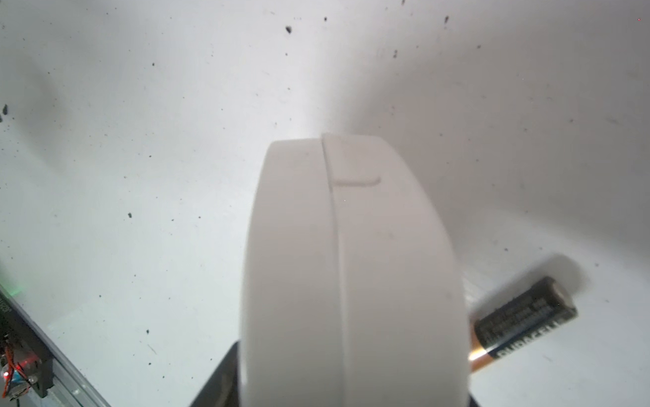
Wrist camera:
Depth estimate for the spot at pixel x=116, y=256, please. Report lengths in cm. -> 26.1 cm
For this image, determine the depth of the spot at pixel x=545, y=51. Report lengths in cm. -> 10.3 cm
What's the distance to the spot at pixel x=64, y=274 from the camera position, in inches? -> 12.3 in
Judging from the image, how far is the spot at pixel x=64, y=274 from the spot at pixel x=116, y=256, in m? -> 0.096 m
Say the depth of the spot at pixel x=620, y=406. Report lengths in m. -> 0.128 m
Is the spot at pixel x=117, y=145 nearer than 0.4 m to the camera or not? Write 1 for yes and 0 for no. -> 1
